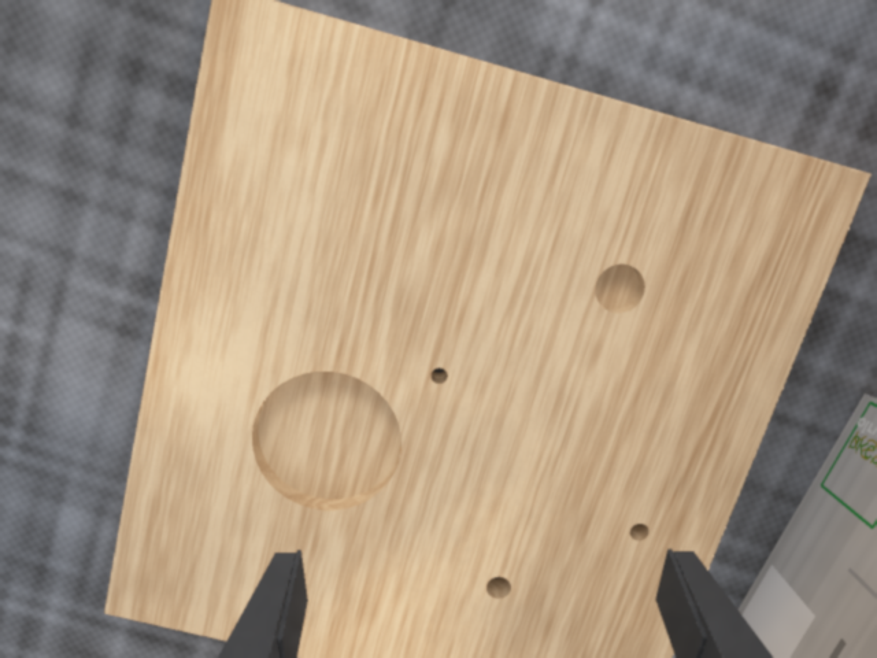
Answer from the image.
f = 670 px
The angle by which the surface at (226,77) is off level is 0°.
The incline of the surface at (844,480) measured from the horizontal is 90°.
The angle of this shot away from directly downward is 14°.
